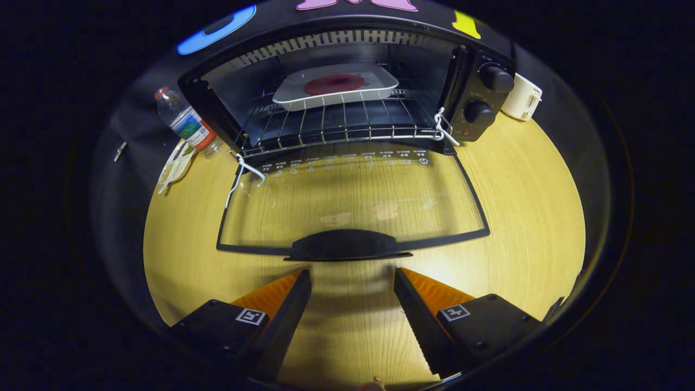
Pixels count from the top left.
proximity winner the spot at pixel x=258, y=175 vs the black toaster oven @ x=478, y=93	The black toaster oven @ x=478, y=93.
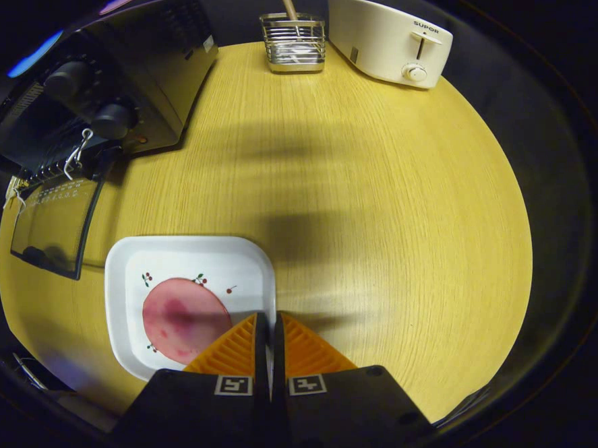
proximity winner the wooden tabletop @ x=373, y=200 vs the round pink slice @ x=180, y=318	The round pink slice.
